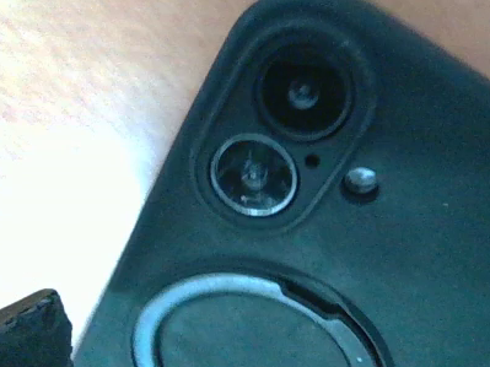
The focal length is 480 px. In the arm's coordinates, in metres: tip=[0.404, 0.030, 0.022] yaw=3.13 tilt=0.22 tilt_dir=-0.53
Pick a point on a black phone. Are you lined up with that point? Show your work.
Black phone: at (364, 225)
Spot straight below the gripper: (304, 316)
Offset right in the picture ~ 0.012 m
Offset up in the picture ~ 0.022 m
Picture right, in the arm's axes = (cos(yaw), sin(yaw)) = (cos(3.13), sin(3.13)) = (-1.000, 0.012)
Picture up, in the arm's axes = (-sin(yaw), cos(yaw)) = (-0.012, -1.000)
Move = offset right * picture right + offset up * picture up = 0.012 * (-1.000, 0.012) + 0.022 * (-0.012, -1.000) = (-0.012, -0.022) m
Target = tip + move = (0.404, 0.030) + (-0.012, -0.022) = (0.392, 0.008) m
Distance to move = sqrt((-0.012)**2 + (-0.022)**2) = 0.025 m
Lined up (within 0.02 m)? 0.025 >= 0.02, so no
